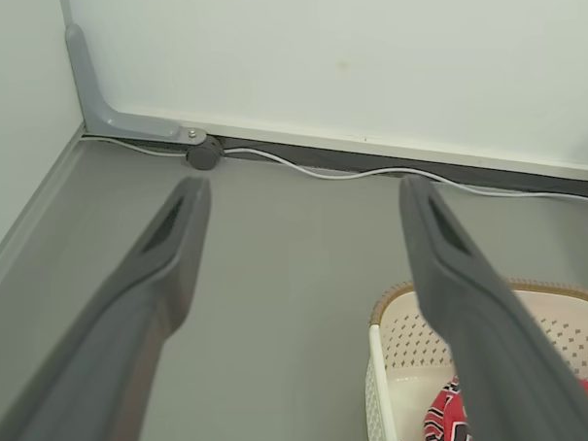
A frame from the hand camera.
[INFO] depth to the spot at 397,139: 29.7 inches
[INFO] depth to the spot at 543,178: 30.8 inches
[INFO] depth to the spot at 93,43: 25.6 inches
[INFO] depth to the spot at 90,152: 29.6 inches
